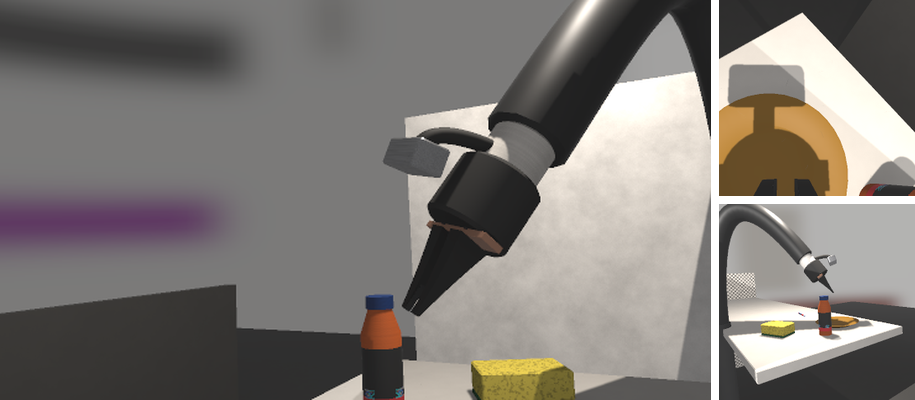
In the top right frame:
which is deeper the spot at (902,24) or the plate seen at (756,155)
The spot at (902,24)
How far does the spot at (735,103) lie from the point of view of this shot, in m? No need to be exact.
Roughly 0.22 metres
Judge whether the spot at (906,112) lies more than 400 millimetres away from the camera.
Yes
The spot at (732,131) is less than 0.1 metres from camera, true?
No
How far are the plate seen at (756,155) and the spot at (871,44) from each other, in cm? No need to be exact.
Roughly 58 centimetres
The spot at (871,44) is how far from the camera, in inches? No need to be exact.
Roughly 27 inches
